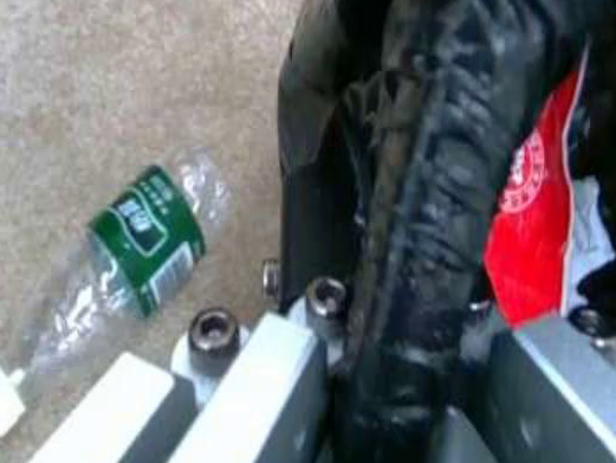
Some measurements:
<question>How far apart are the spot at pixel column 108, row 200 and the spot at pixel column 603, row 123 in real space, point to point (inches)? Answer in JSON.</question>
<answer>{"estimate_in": 12.9}</answer>
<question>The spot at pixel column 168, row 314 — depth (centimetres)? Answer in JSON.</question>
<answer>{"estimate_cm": 40.9}</answer>
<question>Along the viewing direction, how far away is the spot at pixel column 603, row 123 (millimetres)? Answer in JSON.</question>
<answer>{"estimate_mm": 269}</answer>
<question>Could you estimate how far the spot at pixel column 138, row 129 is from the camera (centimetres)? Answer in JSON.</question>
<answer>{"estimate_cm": 45.1}</answer>
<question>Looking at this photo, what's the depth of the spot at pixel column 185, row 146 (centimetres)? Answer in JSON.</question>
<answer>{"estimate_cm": 45.7}</answer>
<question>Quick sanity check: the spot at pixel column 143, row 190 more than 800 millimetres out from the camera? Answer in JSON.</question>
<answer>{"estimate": false}</answer>
